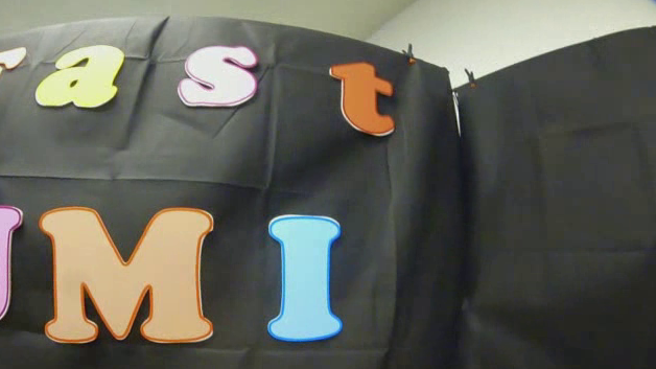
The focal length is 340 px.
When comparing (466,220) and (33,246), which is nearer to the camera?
(33,246)

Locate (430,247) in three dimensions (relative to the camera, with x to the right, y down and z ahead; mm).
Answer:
(268, 167, 854)

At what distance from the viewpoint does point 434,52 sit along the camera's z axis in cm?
171.7

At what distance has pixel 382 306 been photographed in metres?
0.71

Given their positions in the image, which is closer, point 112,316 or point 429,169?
point 112,316

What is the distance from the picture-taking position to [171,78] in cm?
75.2

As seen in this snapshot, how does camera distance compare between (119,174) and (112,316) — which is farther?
(119,174)

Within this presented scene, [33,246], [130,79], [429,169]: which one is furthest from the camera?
[429,169]

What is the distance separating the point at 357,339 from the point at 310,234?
0.27 meters

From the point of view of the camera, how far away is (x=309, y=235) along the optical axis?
2.357ft

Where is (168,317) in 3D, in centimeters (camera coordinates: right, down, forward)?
(-29.3, 26.4, 53.8)

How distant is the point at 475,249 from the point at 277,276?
0.62 meters

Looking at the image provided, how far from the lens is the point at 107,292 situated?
50.8 centimetres

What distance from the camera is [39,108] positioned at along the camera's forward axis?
0.59 m

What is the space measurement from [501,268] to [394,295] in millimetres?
363

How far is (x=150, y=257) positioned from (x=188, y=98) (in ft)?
1.40

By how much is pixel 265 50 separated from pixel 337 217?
559 millimetres

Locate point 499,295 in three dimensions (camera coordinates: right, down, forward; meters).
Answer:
(0.488, 0.300, 0.828)

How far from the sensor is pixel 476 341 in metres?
0.81

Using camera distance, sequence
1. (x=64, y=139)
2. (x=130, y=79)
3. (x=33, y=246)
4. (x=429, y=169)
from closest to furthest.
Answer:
(x=33, y=246) < (x=64, y=139) < (x=130, y=79) < (x=429, y=169)

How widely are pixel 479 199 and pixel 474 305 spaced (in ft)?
1.19

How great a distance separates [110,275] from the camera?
0.52 m

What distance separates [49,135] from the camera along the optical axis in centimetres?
58.3
